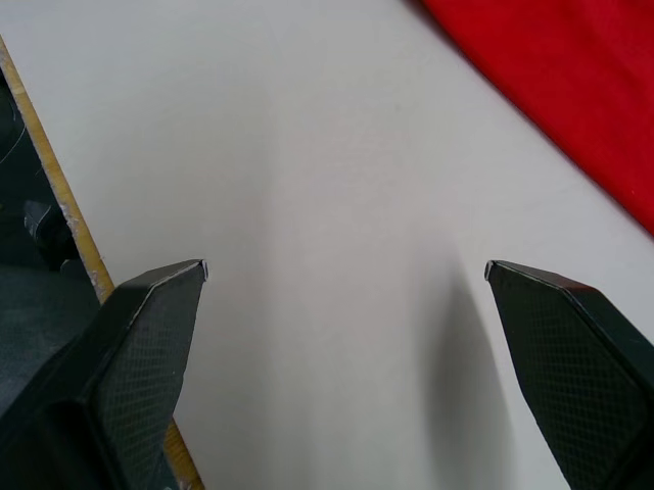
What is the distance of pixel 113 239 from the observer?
11.3 cm

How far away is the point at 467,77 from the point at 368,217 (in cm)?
8.2

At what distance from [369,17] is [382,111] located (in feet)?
0.15

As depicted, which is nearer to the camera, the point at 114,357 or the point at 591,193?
the point at 114,357

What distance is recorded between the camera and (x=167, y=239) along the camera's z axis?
11.5 cm

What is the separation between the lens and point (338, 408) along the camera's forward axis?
0.10 meters

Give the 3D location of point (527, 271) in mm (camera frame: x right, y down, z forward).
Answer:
(45, 7, 90)

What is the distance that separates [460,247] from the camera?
124 mm

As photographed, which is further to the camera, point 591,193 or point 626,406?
point 591,193

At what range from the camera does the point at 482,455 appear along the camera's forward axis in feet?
0.33

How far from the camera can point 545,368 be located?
0.246 ft

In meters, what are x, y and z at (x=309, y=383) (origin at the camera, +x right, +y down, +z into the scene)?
(-0.005, 0.037, 0.103)

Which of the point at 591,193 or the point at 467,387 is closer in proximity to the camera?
the point at 467,387

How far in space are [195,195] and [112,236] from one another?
26 mm

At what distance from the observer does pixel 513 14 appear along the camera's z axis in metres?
0.17

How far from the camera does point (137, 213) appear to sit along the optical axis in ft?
0.38

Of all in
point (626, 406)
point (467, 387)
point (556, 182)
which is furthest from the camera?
point (556, 182)

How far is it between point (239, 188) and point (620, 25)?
18.1 cm

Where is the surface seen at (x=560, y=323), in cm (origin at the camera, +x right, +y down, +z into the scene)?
(4.2, 1.5, 7.1)

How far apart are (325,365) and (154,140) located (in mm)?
88

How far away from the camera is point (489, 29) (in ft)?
0.54

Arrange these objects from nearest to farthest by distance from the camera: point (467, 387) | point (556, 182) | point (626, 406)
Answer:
point (626, 406) < point (467, 387) < point (556, 182)

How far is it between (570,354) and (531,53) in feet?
0.47
